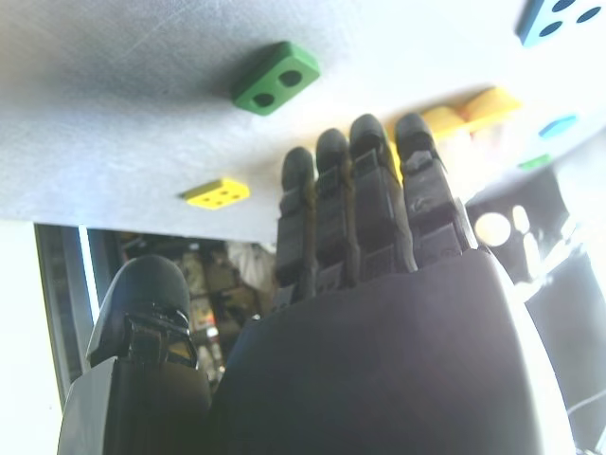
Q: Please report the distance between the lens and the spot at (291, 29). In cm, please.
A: 13.5 cm
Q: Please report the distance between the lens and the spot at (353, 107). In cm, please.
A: 21.2 cm
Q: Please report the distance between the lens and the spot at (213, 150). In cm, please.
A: 21.3 cm
